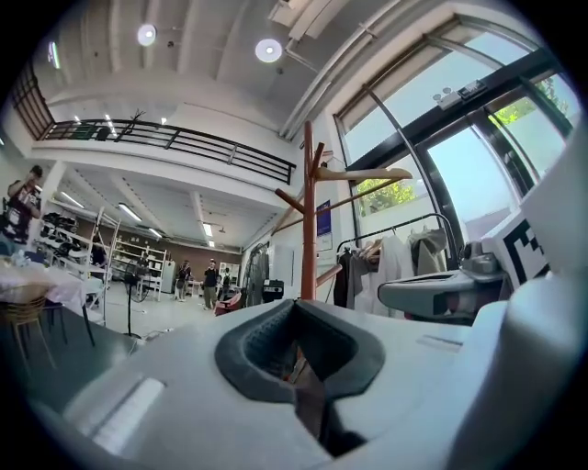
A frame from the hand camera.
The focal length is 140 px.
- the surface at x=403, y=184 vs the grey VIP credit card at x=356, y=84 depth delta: Not in the image
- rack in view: Yep
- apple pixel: Can't see any apple
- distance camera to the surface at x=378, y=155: 143 cm
